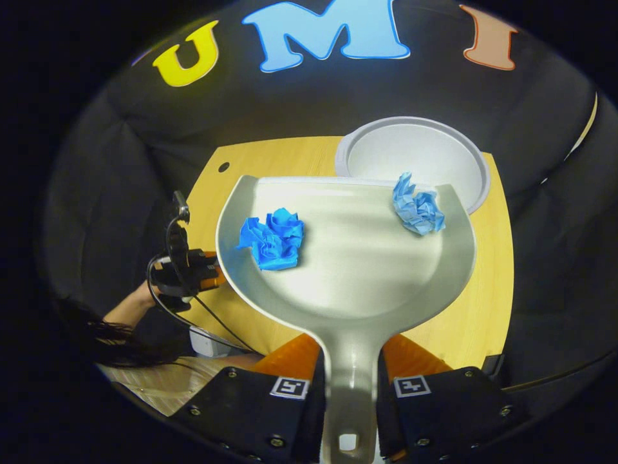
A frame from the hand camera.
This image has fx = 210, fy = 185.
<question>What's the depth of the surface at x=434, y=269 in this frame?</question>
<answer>approx. 14.0 centimetres</answer>
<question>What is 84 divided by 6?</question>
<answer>14</answer>
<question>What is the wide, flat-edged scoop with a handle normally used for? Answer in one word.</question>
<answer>Sweeping</answer>
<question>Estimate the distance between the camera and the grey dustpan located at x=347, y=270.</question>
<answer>approx. 15.5 centimetres</answer>
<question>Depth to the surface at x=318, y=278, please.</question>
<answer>approx. 15.6 centimetres</answer>
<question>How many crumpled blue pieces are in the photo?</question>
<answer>Two</answer>
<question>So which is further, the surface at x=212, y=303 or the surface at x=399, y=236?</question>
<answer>the surface at x=212, y=303</answer>
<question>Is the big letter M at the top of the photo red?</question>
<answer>No, it's blue</answer>
